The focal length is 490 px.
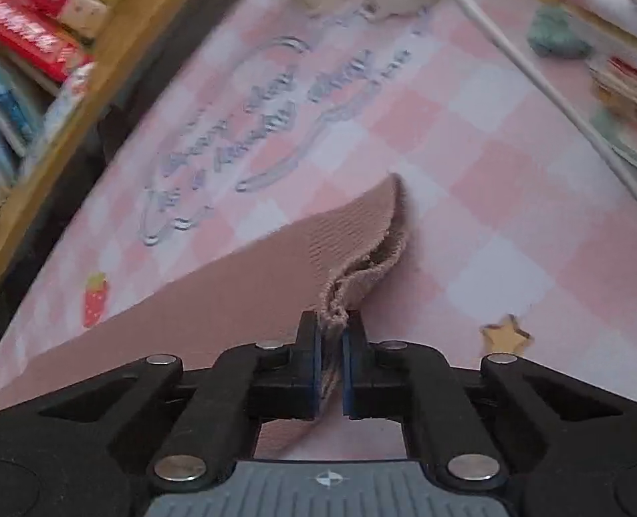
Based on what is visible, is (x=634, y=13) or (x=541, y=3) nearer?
(x=634, y=13)

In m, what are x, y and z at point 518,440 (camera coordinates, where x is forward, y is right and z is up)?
(0.071, 0.031, -0.029)

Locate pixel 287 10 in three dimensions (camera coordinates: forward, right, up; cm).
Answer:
(28.5, -2.0, 15.4)

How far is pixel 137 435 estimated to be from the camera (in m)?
0.07

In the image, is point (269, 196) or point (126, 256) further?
point (126, 256)

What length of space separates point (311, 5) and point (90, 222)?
0.23 m

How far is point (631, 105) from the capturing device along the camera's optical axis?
10.6cm

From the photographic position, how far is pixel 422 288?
0.550 ft

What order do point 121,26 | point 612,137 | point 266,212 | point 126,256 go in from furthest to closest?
point 121,26 → point 126,256 → point 266,212 → point 612,137

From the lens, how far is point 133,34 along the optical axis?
0.34m

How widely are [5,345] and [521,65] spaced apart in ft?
1.57

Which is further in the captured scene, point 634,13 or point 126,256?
point 126,256

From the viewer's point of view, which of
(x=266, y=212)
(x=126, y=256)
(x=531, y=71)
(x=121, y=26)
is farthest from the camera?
(x=121, y=26)

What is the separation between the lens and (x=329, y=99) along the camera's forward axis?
23.0 centimetres

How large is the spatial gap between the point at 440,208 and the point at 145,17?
0.973 feet

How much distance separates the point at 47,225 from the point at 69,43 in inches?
12.00

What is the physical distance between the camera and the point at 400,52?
210mm

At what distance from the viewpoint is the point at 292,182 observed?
227 mm

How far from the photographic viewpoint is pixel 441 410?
0.07 meters

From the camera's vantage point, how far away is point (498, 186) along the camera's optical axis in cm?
16.1

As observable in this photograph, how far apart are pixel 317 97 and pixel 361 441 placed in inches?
6.33

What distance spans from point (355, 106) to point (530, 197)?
9.7cm

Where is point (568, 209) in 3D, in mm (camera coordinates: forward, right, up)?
(142, 78, 14)
